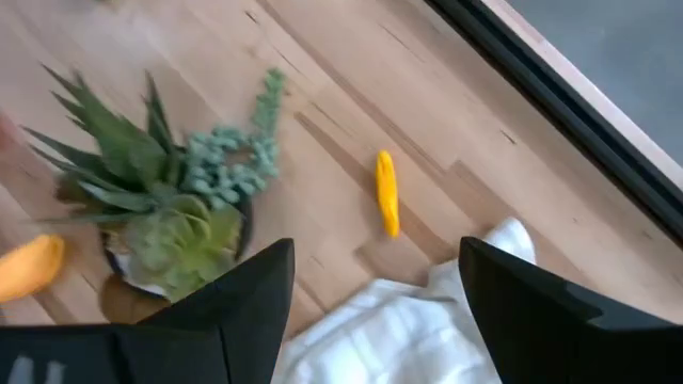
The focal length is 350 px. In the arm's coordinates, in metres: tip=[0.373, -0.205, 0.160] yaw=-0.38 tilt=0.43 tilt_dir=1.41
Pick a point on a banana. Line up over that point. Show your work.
Banana: at (32, 262)
Where the gripper would land: (383, 230)
Offset right in the picture ≈ -0.272 m
Offset up in the picture ≈ -0.027 m
Picture right, in the arm's axes = (cos(yaw), sin(yaw)) = (cos(-0.38), sin(-0.38)) = (0.929, -0.371)
Picture up, in the arm's axes = (-sin(yaw), cos(yaw)) = (0.371, 0.929)
Move = offset right × picture right + offset up × picture up = -0.272 × (0.929, -0.371) + (-0.027) × (0.371, 0.929) = (-0.263, 0.076) m
Goal = tip + move = (0.373, -0.205) + (-0.263, 0.076) = (0.110, -0.129) m
Distance to move = √((-0.263)² + 0.076²) = 0.274 m
Lined up already (within 0.02 m)? 0.274 ≥ 0.02, so no
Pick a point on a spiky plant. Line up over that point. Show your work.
Spiky plant: at (181, 239)
Where the gripper would land: (383, 230)
Offset right in the picture ≈ -0.118 m
Offset up in the picture ≈ -0.003 m
Picture right, in the arm's axes = (cos(yaw), sin(yaw)) = (cos(-0.38), sin(-0.38)) = (0.929, -0.371)
Picture up, in the arm's axes = (-sin(yaw), cos(yaw)) = (0.371, 0.929)
Move = offset right × picture right + offset up × picture up = -0.118 × (0.929, -0.371) + (-0.003) × (0.371, 0.929) = (-0.111, 0.041) m
Goal = tip + move = (0.373, -0.205) + (-0.111, 0.041) = (0.262, -0.164) m
Distance to move = √((-0.111)² + 0.041²) = 0.118 m
Lined up already (within 0.02 m)? 0.118 ≥ 0.02, so no
